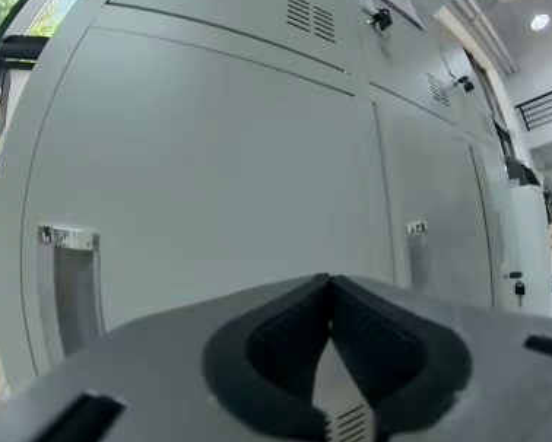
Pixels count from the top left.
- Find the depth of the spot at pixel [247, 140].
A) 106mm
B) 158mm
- B)
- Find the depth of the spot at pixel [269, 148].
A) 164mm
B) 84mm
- A)
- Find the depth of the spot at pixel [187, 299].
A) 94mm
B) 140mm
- B)
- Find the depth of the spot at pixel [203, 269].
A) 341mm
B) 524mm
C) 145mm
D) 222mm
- C)
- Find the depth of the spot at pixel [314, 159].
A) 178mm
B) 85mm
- A)
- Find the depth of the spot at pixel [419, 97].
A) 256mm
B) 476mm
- A)
